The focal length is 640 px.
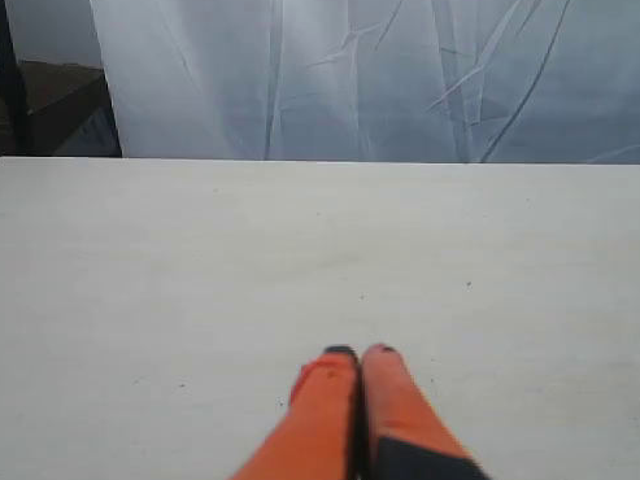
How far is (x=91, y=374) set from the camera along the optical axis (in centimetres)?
42.3

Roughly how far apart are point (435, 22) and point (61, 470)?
61.9cm

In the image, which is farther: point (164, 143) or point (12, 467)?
point (164, 143)

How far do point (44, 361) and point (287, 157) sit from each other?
1.576ft

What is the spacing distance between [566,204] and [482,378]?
275mm

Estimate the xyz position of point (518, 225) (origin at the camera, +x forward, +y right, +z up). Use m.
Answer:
(0.578, 0.182, 0.014)

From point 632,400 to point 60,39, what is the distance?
0.890 metres

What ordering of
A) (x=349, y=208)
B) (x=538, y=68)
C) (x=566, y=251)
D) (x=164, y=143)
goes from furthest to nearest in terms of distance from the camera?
(x=164, y=143) → (x=538, y=68) → (x=349, y=208) → (x=566, y=251)

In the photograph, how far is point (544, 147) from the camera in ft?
2.697

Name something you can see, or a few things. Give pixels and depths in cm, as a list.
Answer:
- dark stand [1, 56]: 79.2 cm

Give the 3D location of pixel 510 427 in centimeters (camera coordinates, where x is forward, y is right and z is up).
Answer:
(37.1, 11.1, -10.9)

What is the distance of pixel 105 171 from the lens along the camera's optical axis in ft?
2.295

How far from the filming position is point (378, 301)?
481 mm

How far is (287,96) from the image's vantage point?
0.815 meters

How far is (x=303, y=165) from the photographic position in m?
0.708

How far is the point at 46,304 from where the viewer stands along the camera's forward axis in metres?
0.491

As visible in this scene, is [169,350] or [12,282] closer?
[169,350]

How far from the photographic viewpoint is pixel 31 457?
36.6cm
